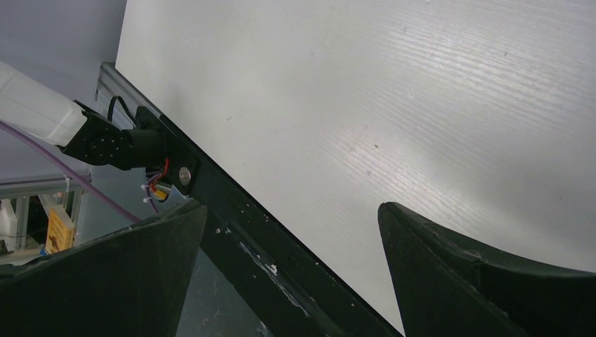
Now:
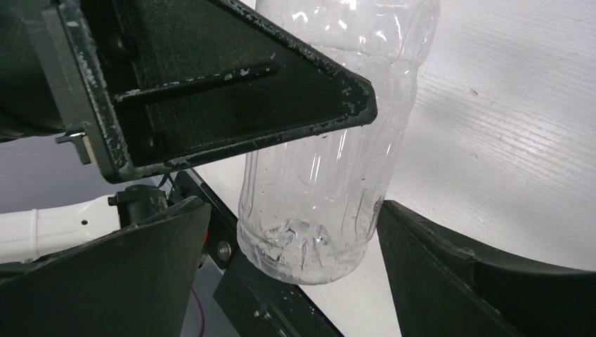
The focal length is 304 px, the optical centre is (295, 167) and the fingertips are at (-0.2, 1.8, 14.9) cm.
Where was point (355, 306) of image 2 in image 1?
[302, 205]
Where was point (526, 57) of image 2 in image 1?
out of view
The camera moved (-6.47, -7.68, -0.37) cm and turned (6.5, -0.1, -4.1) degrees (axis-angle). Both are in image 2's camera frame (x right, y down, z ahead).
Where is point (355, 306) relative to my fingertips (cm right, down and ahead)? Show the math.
Same point in image 1: (302, 205)
Lens distortion: small
Corrected for the turn = (302, 205) rotated by (-6.5, 0.1, 4.1) degrees = (299, 241)
Disparity in y = 241 - 306 = -65 px
Pixels from centre = 241 - 167 = 74 px
Depth = (focal length * move down - pixels from centre * move ahead) / disparity = (304 * (-7.68) - 74 * (-0.37)) / (-65) = (-2334.72 - (-27.38)) / (-65) = -2307.34 / (-65) = 35.5 cm
Right of the camera: about 7.0 cm
Down from the camera: about 16.4 cm
Offset = (right, down, depth) - fingertips = (7.0, 16.4, 35.5) - (-0.2, 1.8, 14.9) = (7.2, 14.6, 20.6) cm
Between the fingers? no
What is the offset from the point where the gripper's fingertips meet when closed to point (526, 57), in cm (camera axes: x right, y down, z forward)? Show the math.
Same point in image 1: out of view, so can't triangulate
Depth: about 26.7 cm
Right of the camera: about 20.5 cm
Down from the camera: about -9.7 cm
Offset = (right, down, depth) - fingertips = (20.5, -9.7, 26.7) - (-0.2, 1.8, 14.9) = (20.7, -11.5, 11.8) cm
Between the fingers? no
